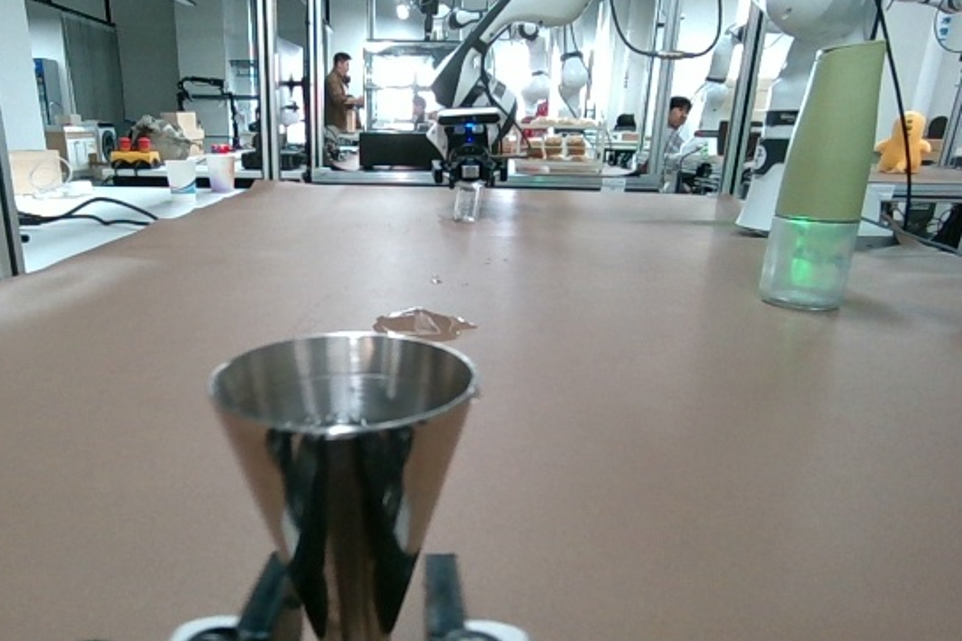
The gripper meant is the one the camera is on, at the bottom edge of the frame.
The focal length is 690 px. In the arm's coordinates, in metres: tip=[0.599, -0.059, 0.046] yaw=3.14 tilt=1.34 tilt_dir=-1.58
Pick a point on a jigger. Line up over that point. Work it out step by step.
Jigger: at (337, 497)
Spot straight below the gripper: (360, 614)
Error right in the picture ≈ 0.000 m
Error up in the picture ≈ -0.044 m (as if seen from straight overhead; perspective puts the point's pixel above the landing spot)
Picture right, in the arm's axes = (cos(yaw), sin(yaw)) = (cos(3.14), sin(3.14)) = (-1.000, 0.002)
Picture up, in the arm's axes = (-sin(yaw), cos(yaw)) = (-0.002, -1.000)
Move = error right × picture right + error up × picture up = 0.000 × (-1.000, 0.002) + (-0.044) × (-0.002, -1.000) = (0.000, 0.044) m
Goal = tip + move = (0.599, -0.059) + (0.000, 0.044) = (0.599, -0.015) m
Distance to move = √(0.000² + 0.044²) = 0.044 m
Lined up before moving (within 0.02 m)? 0.044 ≥ 0.02, so no
